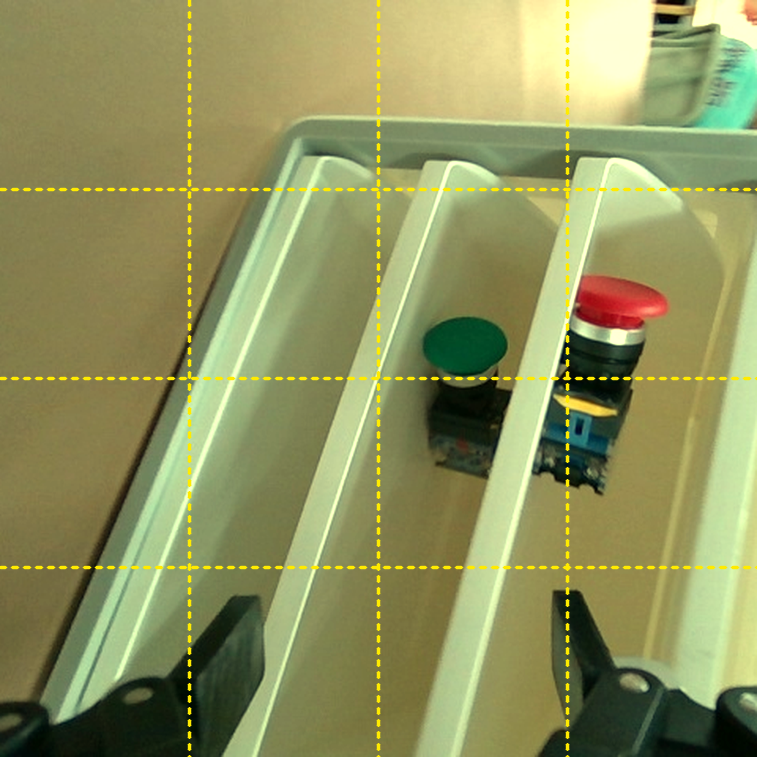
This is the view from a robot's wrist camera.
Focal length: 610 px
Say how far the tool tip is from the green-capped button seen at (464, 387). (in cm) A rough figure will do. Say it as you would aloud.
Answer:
Thirteen centimetres
